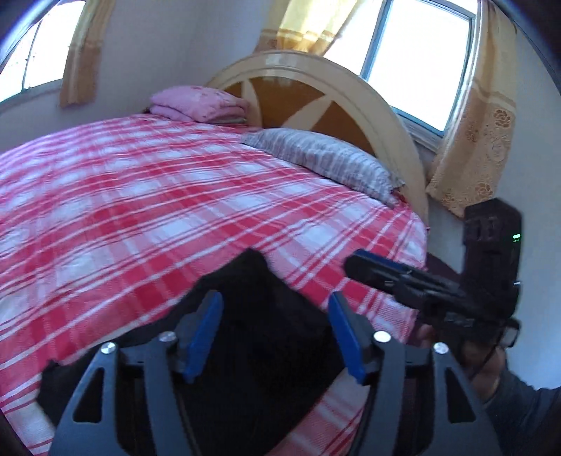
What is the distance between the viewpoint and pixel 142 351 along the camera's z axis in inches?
2.59

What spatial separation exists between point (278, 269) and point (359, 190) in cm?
47.8

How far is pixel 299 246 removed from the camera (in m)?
0.333

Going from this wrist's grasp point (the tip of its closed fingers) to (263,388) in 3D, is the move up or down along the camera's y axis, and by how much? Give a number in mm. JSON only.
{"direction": "down", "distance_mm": 100}

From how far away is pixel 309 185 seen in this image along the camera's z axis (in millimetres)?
597

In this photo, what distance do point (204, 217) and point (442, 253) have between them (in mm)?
1059

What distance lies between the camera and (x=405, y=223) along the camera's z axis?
0.484 m

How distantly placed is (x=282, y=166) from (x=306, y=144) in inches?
6.25

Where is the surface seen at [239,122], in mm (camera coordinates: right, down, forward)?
(-209, -721, 1174)

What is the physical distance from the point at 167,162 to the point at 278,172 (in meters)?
0.333

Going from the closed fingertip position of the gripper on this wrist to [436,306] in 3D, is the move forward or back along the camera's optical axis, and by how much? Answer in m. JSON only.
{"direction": "back", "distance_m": 0.030}

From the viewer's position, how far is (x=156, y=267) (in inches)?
9.78

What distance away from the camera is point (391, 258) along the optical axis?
34.4 cm

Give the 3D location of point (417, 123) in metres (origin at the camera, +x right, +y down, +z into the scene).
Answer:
(0.702, -0.562, 0.755)

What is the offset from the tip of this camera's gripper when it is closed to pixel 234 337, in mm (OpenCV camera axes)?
(-37, 60, 60)

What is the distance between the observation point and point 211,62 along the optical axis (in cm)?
128.9

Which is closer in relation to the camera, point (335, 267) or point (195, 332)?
point (195, 332)

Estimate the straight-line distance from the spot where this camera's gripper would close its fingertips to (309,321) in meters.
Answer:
0.106

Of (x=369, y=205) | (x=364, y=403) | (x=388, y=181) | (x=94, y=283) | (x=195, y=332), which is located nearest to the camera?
(x=195, y=332)

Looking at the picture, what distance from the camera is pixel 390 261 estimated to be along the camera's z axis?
0.632 feet

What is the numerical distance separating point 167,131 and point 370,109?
90.9 centimetres

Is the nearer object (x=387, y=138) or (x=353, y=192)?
(x=353, y=192)

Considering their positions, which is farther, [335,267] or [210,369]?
[335,267]

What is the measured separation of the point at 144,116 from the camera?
0.950 meters

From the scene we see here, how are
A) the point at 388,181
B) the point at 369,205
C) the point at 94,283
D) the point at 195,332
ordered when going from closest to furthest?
1. the point at 195,332
2. the point at 94,283
3. the point at 369,205
4. the point at 388,181

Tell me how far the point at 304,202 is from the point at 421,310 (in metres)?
0.400

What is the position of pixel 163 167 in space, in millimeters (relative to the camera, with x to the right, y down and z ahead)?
(-291, -191, 490)
